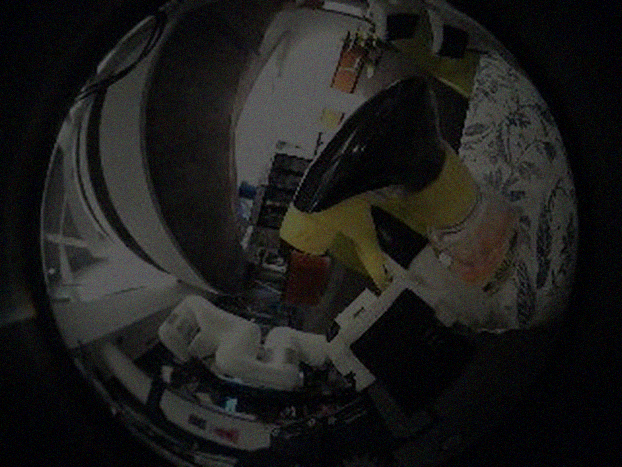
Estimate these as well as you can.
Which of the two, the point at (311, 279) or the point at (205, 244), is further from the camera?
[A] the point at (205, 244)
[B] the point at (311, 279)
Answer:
B
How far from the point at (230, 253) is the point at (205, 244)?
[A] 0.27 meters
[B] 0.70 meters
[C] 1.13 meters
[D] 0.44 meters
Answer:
C
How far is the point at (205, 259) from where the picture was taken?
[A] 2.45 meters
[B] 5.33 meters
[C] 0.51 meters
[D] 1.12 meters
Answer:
A
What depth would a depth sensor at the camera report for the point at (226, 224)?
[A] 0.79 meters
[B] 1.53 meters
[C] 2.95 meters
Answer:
C
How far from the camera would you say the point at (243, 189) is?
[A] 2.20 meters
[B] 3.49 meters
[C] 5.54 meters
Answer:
B
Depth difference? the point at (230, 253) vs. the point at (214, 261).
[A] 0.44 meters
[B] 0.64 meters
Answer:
B
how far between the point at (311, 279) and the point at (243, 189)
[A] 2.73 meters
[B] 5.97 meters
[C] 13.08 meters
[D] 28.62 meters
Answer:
A
